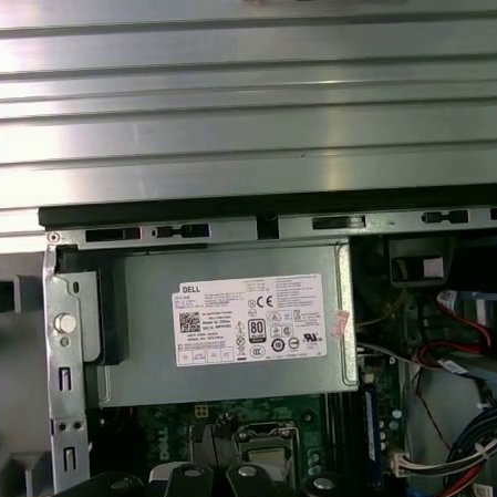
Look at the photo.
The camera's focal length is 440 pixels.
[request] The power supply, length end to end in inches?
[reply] About 4.5 in.
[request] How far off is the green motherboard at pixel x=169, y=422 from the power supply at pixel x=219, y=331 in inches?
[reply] About 6.6 in.
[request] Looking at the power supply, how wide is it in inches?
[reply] About 3.0 in.
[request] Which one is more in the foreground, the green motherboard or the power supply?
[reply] The power supply.
